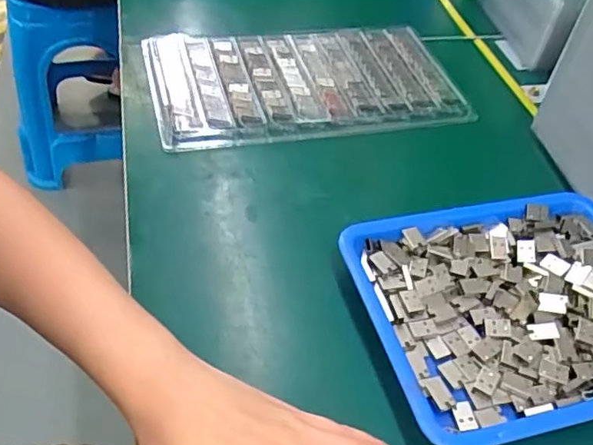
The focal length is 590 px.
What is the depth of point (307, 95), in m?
0.571
